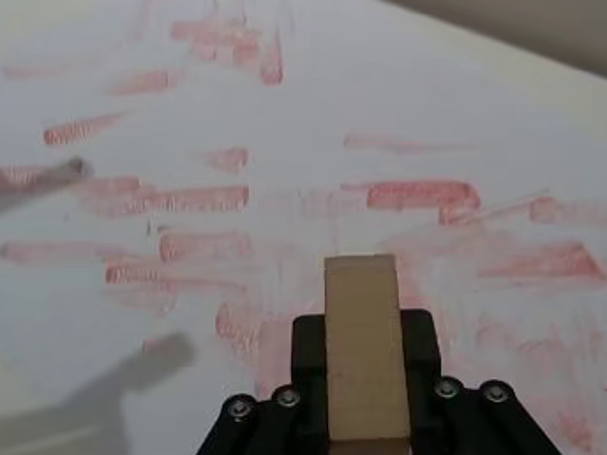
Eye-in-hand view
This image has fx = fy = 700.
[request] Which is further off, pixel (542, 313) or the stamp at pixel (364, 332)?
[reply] Pixel (542, 313).
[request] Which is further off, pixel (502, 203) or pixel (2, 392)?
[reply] Pixel (502, 203).
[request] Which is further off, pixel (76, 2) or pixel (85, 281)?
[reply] Pixel (76, 2).
